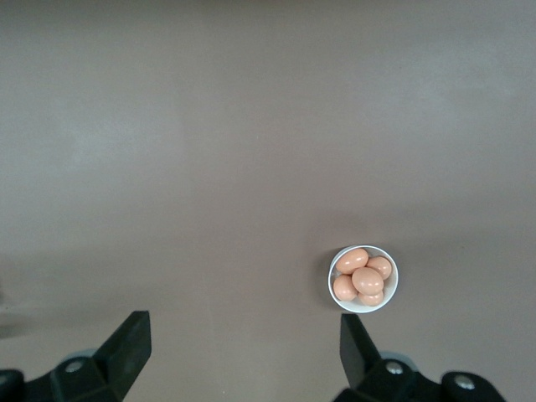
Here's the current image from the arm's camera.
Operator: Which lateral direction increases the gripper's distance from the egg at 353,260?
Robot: left
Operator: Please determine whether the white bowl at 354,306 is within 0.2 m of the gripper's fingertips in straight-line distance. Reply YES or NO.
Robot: NO
